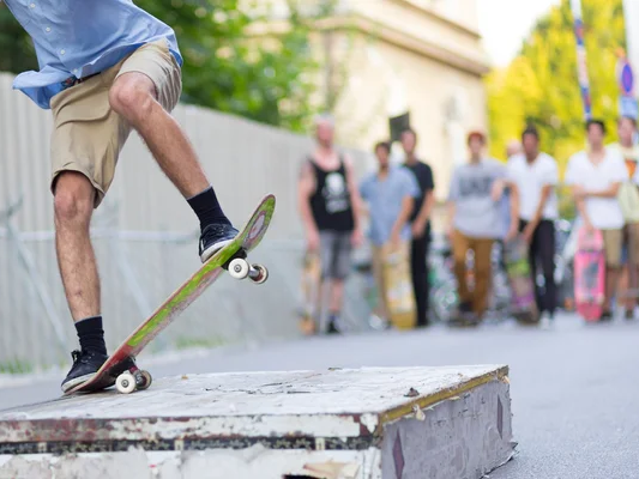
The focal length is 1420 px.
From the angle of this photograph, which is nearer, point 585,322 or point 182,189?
point 182,189

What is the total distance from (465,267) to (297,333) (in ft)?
6.78

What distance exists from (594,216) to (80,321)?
36.5ft

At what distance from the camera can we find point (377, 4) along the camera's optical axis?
116 feet

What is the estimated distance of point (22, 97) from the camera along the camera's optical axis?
11823 mm

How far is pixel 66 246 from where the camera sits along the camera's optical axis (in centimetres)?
509

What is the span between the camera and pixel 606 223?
1542 centimetres

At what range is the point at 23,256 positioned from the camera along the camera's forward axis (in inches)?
435

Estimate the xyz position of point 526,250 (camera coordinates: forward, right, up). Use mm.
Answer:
(15648, 2295, -126)

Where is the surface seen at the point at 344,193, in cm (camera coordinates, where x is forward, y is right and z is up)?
(1577, 28, 51)

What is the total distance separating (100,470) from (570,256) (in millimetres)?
17761

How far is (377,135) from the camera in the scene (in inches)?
1421

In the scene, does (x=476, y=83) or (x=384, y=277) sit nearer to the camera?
(x=384, y=277)

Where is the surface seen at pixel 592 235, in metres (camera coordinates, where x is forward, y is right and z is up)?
(15.55, 3.01, 0.05)

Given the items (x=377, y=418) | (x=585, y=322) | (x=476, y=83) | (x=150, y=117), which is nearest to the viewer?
(x=377, y=418)

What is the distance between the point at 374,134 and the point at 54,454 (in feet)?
106

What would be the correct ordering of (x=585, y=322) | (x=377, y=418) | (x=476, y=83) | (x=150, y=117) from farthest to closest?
1. (x=476, y=83)
2. (x=585, y=322)
3. (x=150, y=117)
4. (x=377, y=418)

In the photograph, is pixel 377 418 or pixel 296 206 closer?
pixel 377 418

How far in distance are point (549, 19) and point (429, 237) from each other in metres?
35.8

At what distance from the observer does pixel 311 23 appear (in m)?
28.6

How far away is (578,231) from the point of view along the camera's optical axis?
52.0ft

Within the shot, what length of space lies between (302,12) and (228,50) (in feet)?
6.63

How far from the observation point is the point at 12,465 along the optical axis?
3.70 m
